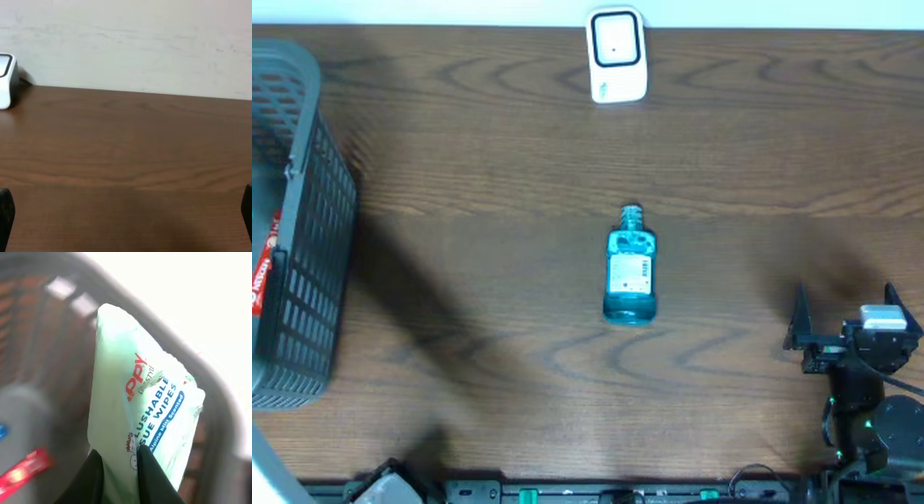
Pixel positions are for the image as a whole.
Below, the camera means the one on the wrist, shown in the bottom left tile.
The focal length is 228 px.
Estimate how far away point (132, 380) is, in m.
0.089
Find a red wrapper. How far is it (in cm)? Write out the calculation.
Pixel: (10, 479)
Endpoints: (3, 474), (16, 491)
Apparent span = √((16 - 3)² + (491 - 474)²) = 21 px
Actual span ≈ 2.9 cm
Distance = focal length × actual span / apparent span = 228 × 2.9 / 21 = 31.5 cm
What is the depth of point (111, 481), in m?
0.081
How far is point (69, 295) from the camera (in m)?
0.271
